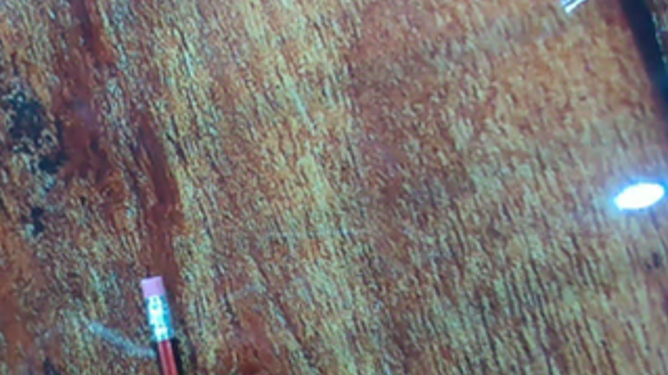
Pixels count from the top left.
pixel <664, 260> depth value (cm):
30.9
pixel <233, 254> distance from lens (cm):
30.0
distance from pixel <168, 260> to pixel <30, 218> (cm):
4.7
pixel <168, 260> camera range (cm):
29.9
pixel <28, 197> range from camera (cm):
29.6
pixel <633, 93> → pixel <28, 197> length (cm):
19.3
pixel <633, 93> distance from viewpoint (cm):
31.2
